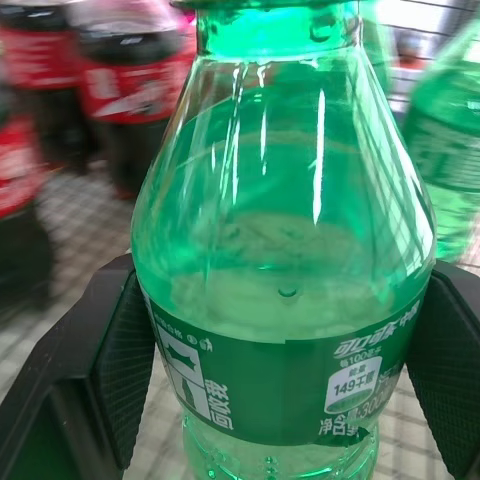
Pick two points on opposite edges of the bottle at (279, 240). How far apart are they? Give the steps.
Actual size ≈ 5.2 cm
Edge pixels: (132, 240), (434, 240)
Size in the image = 434 − 132 = 302 px
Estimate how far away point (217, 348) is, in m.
0.064
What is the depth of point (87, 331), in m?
0.064
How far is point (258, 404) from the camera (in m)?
0.070
